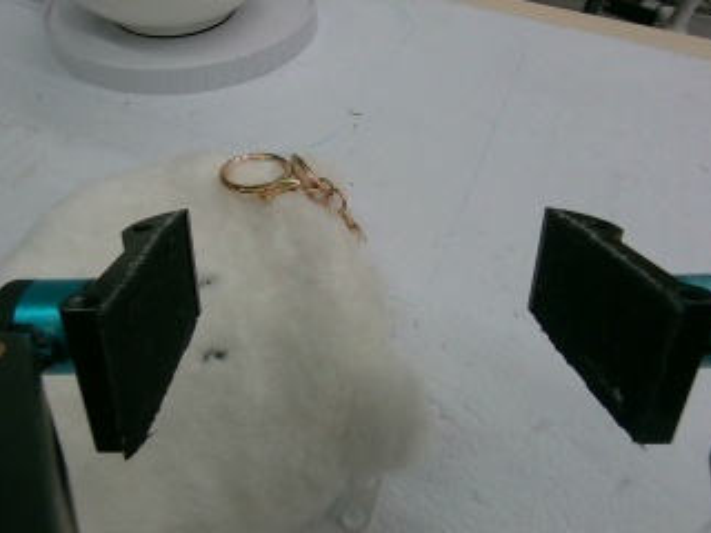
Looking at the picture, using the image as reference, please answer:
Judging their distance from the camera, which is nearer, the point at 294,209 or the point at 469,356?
the point at 469,356

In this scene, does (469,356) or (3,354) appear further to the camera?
(469,356)

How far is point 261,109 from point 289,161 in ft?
0.15

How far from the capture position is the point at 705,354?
3.24 inches

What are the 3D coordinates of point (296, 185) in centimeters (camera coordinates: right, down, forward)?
(-2.7, -3.6, 21.6)

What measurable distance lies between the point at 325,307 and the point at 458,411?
0.191 feet

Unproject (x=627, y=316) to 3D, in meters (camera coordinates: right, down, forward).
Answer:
(0.047, 0.009, 0.086)

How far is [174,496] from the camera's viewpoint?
13.5 centimetres

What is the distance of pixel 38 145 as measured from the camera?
8.90 inches

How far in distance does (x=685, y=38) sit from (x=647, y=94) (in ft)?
0.26

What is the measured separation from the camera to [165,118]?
244mm

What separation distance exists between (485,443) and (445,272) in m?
0.07

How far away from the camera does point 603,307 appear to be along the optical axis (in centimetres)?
9.2

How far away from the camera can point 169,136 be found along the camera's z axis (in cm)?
23.5

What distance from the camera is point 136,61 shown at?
0.25m

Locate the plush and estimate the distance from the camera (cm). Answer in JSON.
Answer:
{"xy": [267, 334], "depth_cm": 16.9}

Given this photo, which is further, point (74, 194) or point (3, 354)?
point (74, 194)

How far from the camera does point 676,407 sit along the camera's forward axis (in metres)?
0.08
